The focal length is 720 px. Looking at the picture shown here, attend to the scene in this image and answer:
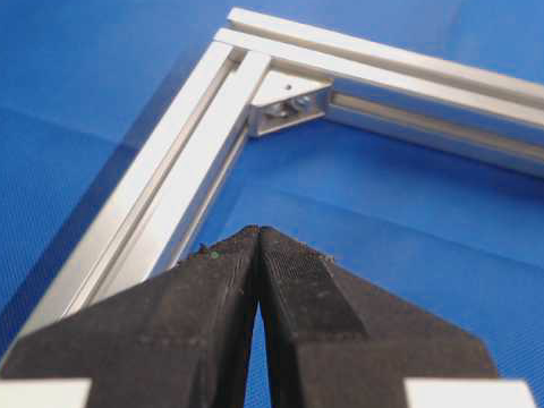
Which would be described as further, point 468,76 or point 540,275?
point 468,76

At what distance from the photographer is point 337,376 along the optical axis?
6.9cm

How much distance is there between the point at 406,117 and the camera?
1.074ft

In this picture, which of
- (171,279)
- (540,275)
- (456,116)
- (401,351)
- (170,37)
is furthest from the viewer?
(170,37)

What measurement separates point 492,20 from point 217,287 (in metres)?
0.349

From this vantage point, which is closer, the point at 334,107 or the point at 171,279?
the point at 171,279

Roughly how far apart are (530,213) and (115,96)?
7.55 inches

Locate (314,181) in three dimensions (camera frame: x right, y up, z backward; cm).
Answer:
(1.8, 0.9, -31.0)

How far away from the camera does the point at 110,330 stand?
0.078 metres

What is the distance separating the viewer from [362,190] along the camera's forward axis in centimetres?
30.9

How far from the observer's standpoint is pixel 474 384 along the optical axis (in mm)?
68

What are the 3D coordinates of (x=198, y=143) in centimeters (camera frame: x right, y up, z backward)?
(-2.8, 2.4, -28.1)

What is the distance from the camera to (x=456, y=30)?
0.395 metres

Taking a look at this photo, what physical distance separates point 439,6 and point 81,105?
209mm

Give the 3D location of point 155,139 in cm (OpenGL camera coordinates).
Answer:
(-4.4, 2.5, -27.6)

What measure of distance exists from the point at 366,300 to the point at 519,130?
243 millimetres

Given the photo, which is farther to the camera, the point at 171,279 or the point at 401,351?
the point at 171,279

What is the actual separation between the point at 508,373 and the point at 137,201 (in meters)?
0.144

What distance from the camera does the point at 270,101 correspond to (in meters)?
0.313

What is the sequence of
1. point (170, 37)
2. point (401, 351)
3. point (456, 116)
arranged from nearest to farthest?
1. point (401, 351)
2. point (456, 116)
3. point (170, 37)

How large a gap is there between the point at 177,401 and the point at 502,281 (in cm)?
23.9

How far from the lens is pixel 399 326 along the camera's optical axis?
0.080 metres

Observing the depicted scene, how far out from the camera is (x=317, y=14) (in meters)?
0.393
